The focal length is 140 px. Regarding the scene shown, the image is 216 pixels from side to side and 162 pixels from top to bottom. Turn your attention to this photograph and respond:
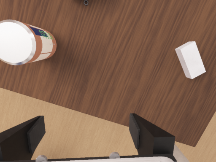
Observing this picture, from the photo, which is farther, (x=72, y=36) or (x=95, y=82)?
(x=95, y=82)

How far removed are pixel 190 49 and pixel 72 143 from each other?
1.212 metres

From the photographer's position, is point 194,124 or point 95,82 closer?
point 95,82

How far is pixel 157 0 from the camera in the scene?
324 mm

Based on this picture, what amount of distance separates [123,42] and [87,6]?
113 mm

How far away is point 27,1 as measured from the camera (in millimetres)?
304

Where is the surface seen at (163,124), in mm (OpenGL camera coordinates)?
(157, -125, -402)

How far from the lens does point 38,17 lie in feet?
1.025

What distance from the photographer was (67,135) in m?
1.218

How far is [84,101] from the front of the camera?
36.7 cm

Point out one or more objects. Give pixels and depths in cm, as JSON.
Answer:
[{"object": "block", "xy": [190, 60], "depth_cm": 33.9}, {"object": "nut", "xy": [85, 1], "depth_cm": 30.8}, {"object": "can", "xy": [24, 43], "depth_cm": 20.9}]

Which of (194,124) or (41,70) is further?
(194,124)

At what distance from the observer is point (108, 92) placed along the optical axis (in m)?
0.366

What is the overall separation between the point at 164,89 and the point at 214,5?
231 millimetres

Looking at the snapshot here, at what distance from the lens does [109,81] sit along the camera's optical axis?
1.179 feet

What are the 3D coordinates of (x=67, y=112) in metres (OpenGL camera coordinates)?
(-0.332, -0.263, -1.169)

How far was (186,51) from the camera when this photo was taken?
0.333m

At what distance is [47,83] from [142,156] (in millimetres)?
323
